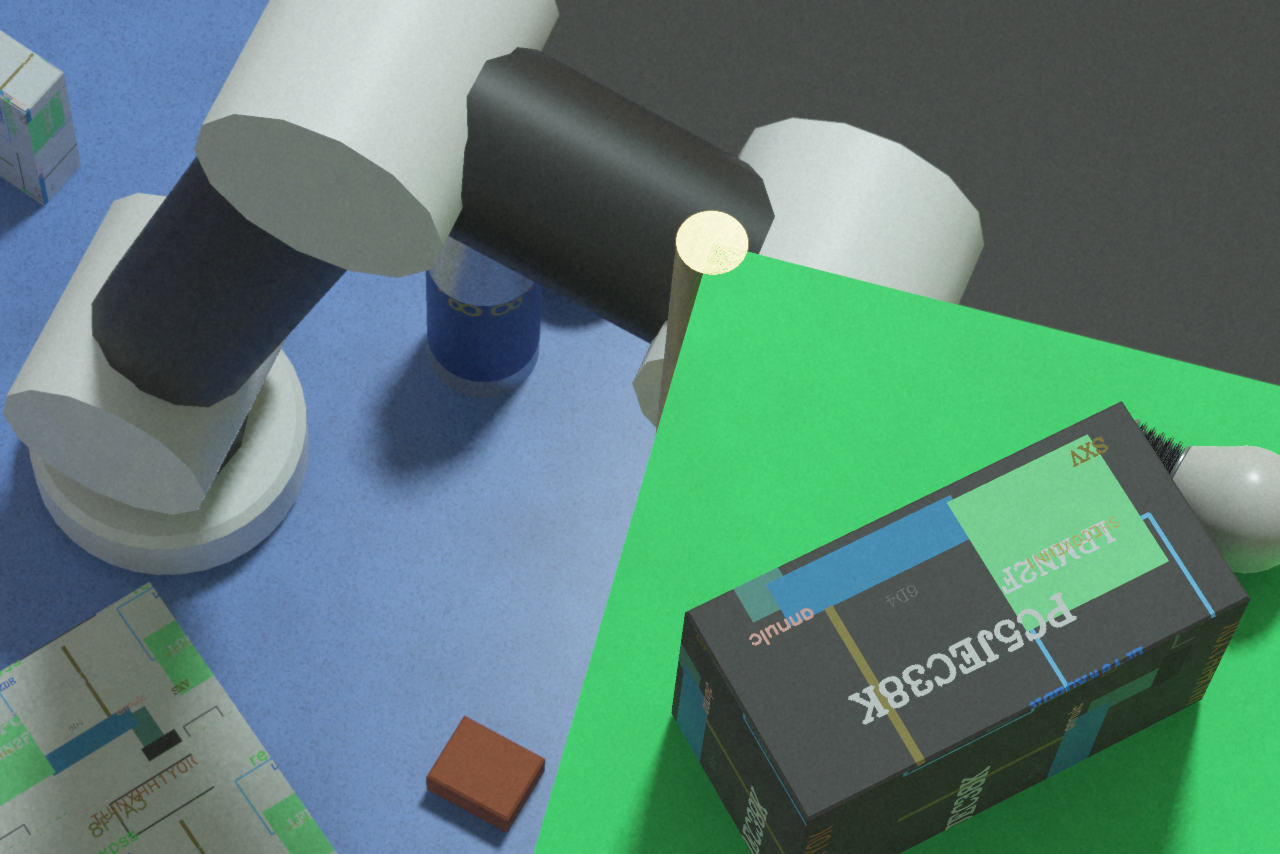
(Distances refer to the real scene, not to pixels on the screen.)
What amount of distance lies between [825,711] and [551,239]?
0.334m

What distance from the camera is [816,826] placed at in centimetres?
93.4

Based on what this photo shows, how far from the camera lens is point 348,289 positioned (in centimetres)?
165.4

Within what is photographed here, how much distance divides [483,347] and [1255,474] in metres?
0.623

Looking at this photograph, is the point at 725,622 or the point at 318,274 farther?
the point at 318,274

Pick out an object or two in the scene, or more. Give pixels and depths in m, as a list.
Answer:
- box (957, 647): 0.947 m

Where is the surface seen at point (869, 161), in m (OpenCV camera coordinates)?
(0.076, -0.088, 1.247)

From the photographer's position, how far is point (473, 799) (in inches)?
60.50

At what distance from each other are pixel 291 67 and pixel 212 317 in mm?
200

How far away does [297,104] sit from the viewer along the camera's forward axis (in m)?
1.202

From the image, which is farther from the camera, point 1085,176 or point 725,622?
point 1085,176

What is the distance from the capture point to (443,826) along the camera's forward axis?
1.549 m

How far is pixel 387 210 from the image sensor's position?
1225 mm

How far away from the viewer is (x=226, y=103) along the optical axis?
4.004 ft

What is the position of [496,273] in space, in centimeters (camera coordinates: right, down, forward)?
(-5.8, -6.3, 153.8)

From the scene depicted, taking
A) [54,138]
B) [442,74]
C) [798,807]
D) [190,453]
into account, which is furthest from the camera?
[54,138]

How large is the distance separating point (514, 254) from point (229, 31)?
0.498 metres

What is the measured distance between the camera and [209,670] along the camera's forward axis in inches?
61.06
